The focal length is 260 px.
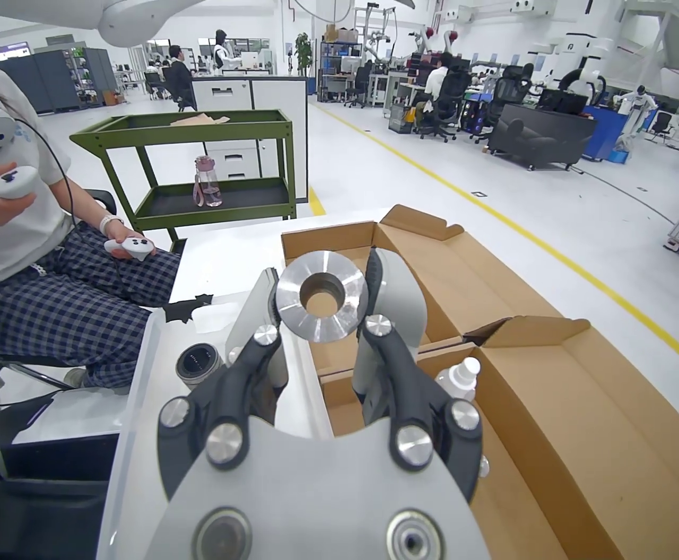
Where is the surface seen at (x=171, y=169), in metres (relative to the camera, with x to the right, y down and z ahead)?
(-1.682, -1.101, 2.700)

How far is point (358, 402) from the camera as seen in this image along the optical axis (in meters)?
0.340

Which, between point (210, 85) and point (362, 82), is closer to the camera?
point (210, 85)

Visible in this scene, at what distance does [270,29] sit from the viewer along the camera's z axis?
5243 mm

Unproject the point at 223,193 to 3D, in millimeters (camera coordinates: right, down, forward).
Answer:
(-530, -397, 1288)

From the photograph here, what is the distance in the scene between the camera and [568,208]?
2.252m

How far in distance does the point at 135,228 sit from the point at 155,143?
368 millimetres

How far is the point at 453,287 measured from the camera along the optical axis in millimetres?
437

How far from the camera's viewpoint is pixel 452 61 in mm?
3653

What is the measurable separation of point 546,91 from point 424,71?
1.827 meters

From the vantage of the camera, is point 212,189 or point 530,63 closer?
point 212,189

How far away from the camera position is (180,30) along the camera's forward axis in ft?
16.295

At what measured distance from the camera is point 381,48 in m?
5.263

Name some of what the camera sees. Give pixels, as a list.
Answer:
- silver metal ring (322, 304)

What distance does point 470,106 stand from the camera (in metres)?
4.263

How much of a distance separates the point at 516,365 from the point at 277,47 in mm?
7367

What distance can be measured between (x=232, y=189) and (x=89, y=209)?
697mm

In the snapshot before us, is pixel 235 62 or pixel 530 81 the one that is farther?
pixel 235 62
